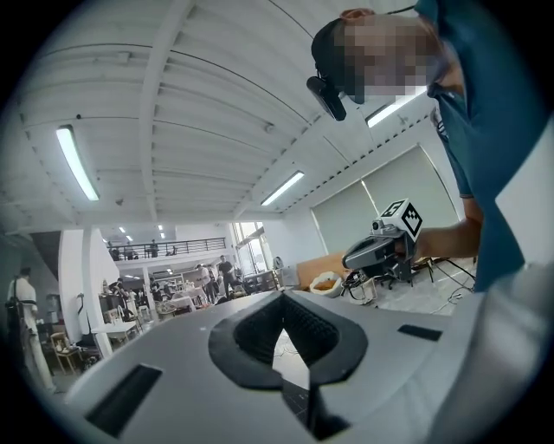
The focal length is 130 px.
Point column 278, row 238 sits 508cm from the camera.
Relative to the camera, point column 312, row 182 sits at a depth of 336cm.
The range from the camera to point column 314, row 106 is 132cm.
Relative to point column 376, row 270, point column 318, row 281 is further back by 314cm.
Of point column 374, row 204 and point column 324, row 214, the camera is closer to point column 374, row 204.
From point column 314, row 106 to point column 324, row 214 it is 301cm.
